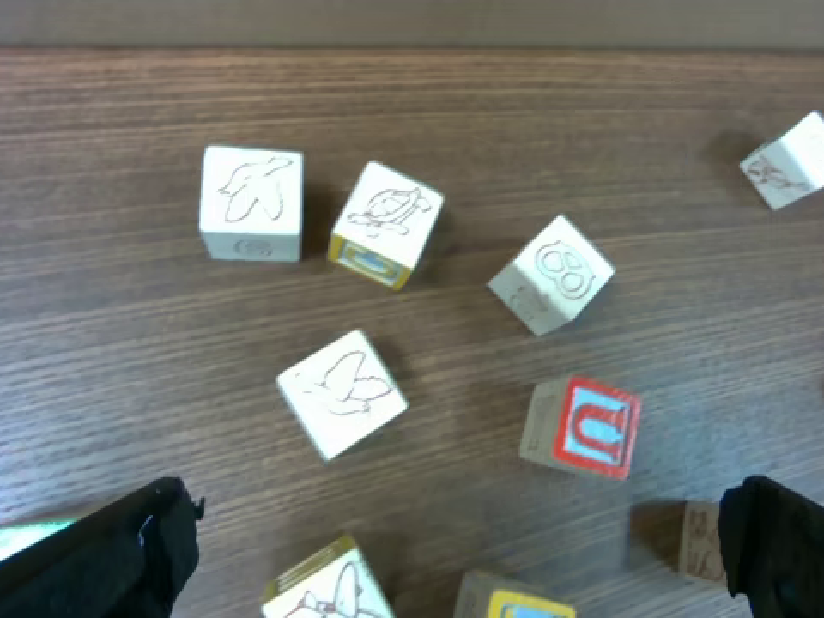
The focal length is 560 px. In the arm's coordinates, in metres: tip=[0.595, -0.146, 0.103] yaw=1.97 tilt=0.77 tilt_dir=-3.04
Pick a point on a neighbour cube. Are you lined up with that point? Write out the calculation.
Neighbour cube: pixel (249, 212)
Going straight down, the gripper lands at: (377, 487)
Error right in the image ≈ -0.049 m
Error up in the image ≈ 0.085 m
Image right, in the arm's axes = (cos(yaw), sin(yaw)) = (cos(1.97), sin(1.97)) = (-0.389, 0.921)
Image up, in the arm's axes = (-sin(yaw), cos(yaw)) = (-0.921, -0.389)
Move = error right × image right + error up × image up = -0.049 × (-0.389, 0.921) + 0.085 × (-0.921, -0.389) = (-0.059, -0.078) m
Goal = tip + move = (0.595, -0.146) + (-0.059, -0.078) = (0.536, -0.224) m
Distance to move = √((-0.059)² + (-0.078)²) = 0.098 m
Lined up (within 0.02 m)? 0.098 ≥ 0.02, so no
